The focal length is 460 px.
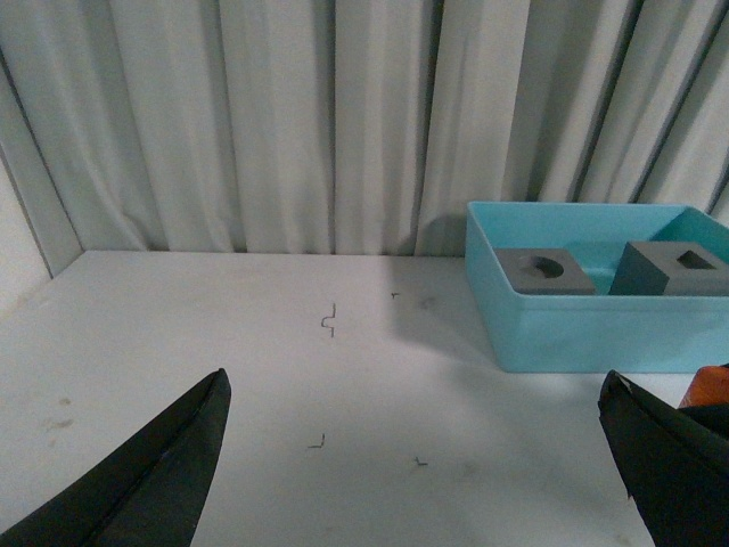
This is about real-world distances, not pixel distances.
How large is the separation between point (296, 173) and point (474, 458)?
41.6 cm

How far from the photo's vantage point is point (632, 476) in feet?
0.292

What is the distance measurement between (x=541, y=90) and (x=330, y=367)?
430 mm

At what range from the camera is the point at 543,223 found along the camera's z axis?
2.069 ft

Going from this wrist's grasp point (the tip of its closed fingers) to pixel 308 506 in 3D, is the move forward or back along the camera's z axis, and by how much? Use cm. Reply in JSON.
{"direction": "forward", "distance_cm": 25.1}

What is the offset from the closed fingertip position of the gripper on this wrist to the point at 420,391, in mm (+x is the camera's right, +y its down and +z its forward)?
(48, 91, 357)

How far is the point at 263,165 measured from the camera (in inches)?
23.71

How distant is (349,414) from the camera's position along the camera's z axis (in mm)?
433

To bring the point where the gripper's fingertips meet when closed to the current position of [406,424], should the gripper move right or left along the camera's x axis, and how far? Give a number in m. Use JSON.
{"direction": "right", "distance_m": 0.030}

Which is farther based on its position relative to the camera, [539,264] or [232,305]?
[232,305]

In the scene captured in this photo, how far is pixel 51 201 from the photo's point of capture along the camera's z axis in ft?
2.038

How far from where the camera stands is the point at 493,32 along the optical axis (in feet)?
1.679

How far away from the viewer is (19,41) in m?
0.518

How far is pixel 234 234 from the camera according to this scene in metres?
0.677

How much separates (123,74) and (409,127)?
357mm

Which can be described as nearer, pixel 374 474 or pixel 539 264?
pixel 374 474

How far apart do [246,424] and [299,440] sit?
0.054m

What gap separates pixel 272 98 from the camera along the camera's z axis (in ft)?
1.822

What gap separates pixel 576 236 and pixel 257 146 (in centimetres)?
45.5

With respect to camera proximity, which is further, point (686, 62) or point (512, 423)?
point (686, 62)

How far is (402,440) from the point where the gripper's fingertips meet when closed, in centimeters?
33.0

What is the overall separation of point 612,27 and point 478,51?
15.9 centimetres

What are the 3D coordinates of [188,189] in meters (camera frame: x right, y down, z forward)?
(-0.241, -0.124, 0.622)

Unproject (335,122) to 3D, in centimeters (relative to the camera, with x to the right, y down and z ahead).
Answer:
(-3.6, -19.9, 57.4)

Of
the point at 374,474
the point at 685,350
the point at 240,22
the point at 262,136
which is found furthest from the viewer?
the point at 262,136

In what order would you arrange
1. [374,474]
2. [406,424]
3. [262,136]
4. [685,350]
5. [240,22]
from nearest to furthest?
[374,474] < [406,424] < [685,350] < [240,22] < [262,136]

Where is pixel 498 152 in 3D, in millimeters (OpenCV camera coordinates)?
(176, -168, 595)
